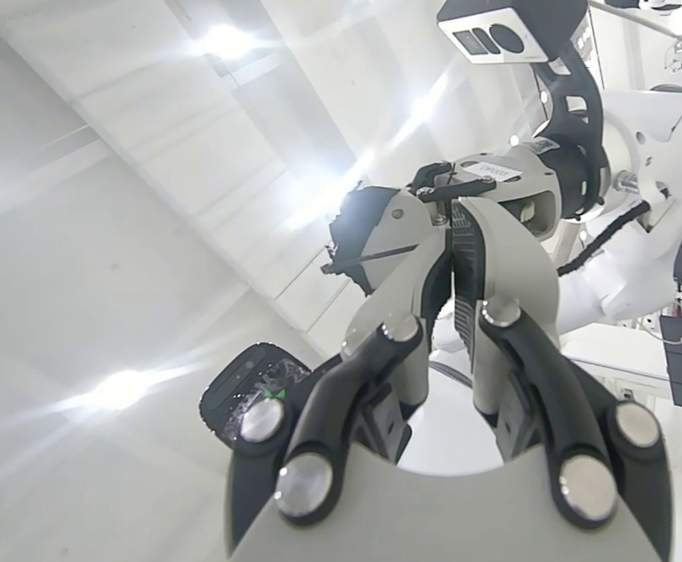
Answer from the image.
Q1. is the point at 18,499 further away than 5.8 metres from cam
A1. nope

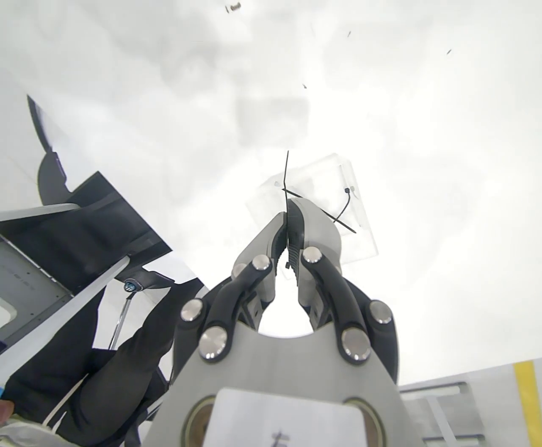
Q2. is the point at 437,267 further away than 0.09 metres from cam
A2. yep

